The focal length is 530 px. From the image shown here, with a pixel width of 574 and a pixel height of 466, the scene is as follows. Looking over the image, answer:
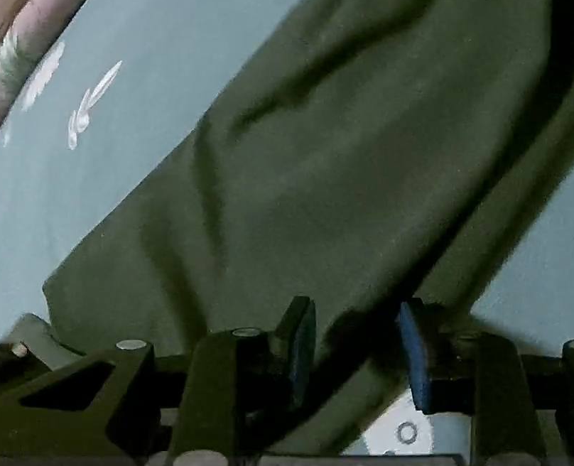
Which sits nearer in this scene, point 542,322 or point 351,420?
point 542,322

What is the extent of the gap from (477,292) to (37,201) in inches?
21.13

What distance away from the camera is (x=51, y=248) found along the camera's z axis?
0.470m

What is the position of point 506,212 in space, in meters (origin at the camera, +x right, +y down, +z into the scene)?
(0.069, -0.006, 0.157)

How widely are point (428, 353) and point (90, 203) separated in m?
0.390

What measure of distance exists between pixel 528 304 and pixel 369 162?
0.225 feet

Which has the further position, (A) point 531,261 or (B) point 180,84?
(B) point 180,84

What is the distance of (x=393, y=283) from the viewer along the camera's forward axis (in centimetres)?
15.3

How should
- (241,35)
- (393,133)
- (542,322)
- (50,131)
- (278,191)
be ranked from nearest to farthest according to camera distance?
(542,322) < (393,133) < (278,191) < (241,35) < (50,131)

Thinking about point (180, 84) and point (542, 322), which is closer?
point (542, 322)

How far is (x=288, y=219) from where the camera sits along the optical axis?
19.2 cm

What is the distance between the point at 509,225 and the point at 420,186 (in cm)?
3.2

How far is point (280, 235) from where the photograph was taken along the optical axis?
7.67 inches

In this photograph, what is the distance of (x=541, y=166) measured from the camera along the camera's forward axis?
15.4 cm

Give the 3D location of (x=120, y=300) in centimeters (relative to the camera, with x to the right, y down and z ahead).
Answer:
(-8.9, 3.6, 27.1)

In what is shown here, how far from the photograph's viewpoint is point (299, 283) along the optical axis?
0.598 feet

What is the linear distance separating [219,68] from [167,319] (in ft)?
0.632

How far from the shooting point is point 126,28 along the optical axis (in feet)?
1.848

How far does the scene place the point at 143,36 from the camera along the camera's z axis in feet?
1.639

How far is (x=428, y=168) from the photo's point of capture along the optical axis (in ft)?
0.530

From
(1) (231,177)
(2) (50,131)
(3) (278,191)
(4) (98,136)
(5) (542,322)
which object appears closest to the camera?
(5) (542,322)

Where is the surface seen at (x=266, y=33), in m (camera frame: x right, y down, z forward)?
(-0.015, -0.126, 0.322)

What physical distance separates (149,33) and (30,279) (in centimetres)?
27.2
